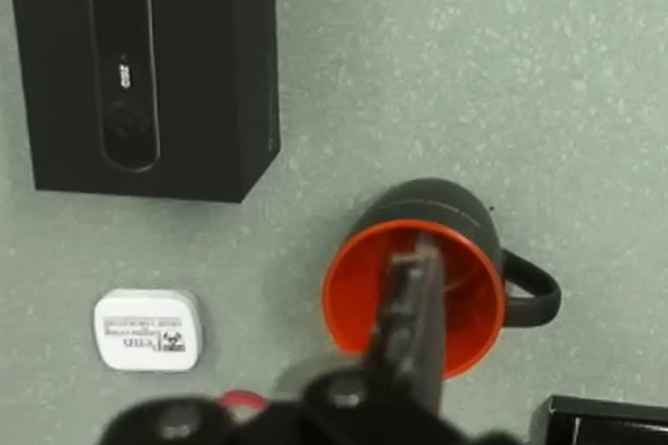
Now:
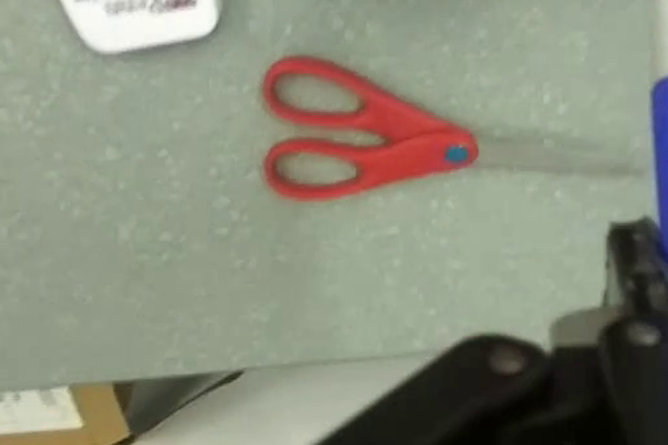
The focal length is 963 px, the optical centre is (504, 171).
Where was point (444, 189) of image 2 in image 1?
out of view
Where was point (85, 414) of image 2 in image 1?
out of view
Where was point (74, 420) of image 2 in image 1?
out of view
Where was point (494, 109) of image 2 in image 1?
out of view
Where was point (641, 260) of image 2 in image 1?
on the gripper
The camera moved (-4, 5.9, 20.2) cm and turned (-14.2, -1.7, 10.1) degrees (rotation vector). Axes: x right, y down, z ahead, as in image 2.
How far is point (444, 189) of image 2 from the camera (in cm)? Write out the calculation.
Same point in image 1: out of view, so can't triangulate
Depth ≈ 44.7 cm
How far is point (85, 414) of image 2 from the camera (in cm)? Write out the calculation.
Same point in image 1: out of view, so can't triangulate
Depth ≈ 78.6 cm
